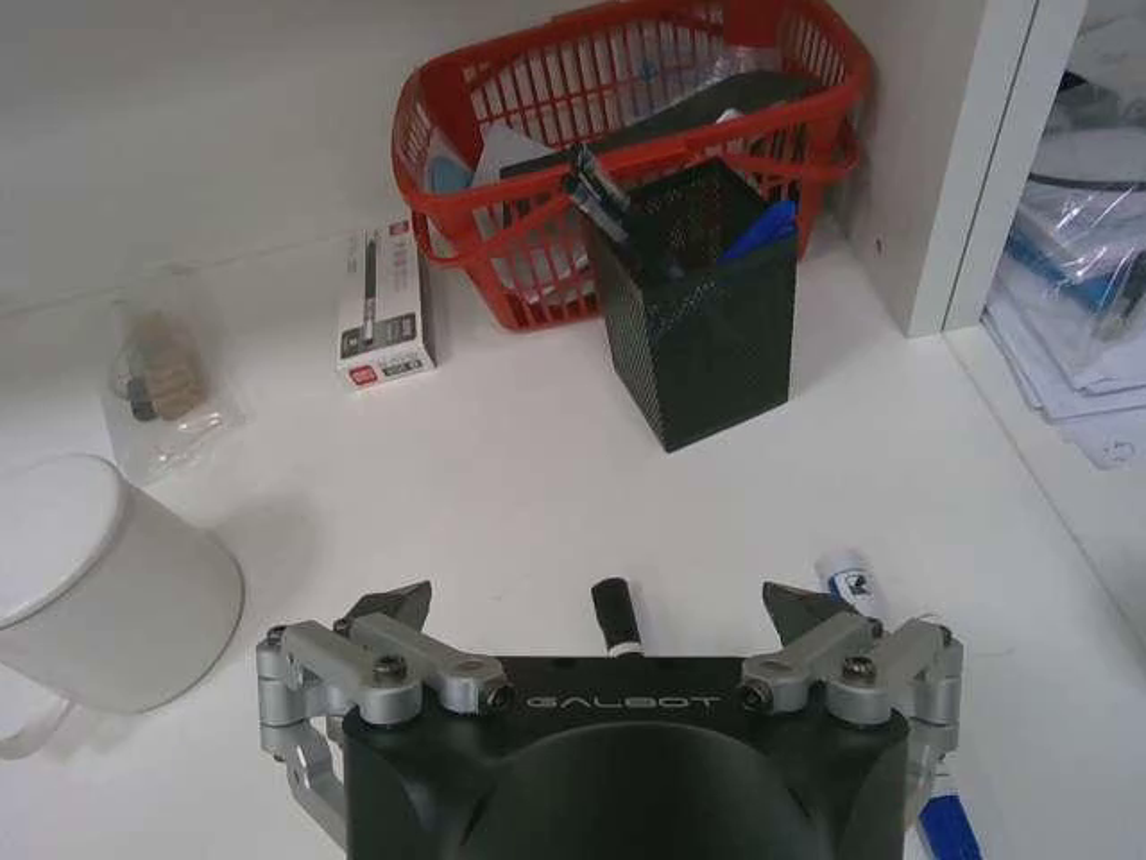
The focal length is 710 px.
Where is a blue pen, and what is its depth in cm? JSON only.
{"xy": [944, 830], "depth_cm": 23.2}
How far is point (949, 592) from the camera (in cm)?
29.1
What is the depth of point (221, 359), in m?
0.494
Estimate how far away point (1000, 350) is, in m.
0.363
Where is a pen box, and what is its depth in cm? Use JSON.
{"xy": [380, 305], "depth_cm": 45.7}
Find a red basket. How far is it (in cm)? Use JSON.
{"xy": [627, 126], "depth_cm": 47.7}
